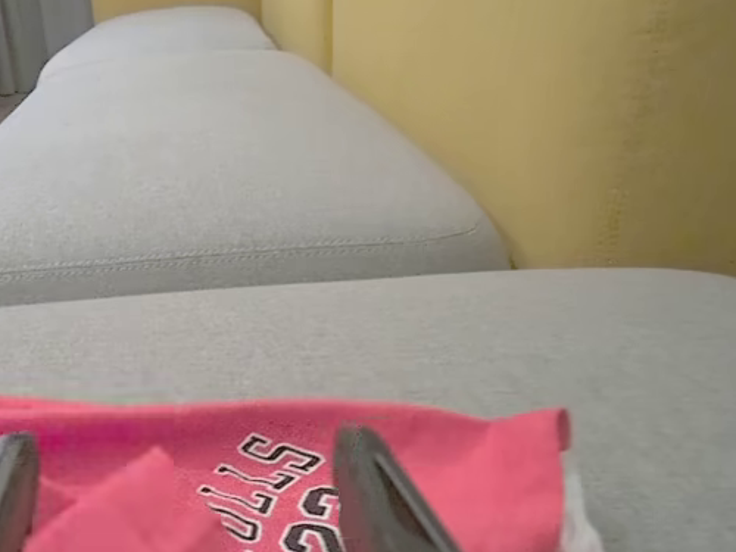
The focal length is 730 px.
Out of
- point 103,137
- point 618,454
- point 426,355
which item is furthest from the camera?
point 103,137

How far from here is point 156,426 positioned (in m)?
0.227

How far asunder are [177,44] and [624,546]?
5.547ft

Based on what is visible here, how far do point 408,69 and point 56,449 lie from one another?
34.23 inches

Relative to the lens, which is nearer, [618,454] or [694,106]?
[618,454]

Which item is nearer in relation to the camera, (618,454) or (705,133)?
(618,454)

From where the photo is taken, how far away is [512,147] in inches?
27.67

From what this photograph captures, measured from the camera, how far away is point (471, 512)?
0.219 meters

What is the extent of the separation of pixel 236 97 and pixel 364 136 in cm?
23.0

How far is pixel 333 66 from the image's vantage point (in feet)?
5.091

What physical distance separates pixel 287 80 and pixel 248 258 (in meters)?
0.593

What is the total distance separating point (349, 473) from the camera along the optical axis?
10.0 centimetres

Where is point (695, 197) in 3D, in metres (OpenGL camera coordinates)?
(0.223, 0.050, -0.596)

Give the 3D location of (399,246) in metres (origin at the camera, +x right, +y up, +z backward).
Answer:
(0.022, 0.022, -0.615)

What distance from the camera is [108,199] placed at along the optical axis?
614mm

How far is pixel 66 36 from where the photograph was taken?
3287 millimetres

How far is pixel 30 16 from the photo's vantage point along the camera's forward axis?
10.575 feet

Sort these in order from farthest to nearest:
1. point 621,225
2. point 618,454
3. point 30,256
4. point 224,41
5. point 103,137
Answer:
point 224,41, point 103,137, point 621,225, point 30,256, point 618,454

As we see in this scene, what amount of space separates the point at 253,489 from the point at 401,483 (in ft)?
0.447

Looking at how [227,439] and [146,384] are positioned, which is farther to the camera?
[146,384]

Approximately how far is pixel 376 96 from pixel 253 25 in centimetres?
97.6

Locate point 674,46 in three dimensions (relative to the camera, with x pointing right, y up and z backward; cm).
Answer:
(19.1, 14.5, -55.9)

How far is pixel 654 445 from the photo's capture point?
0.286m
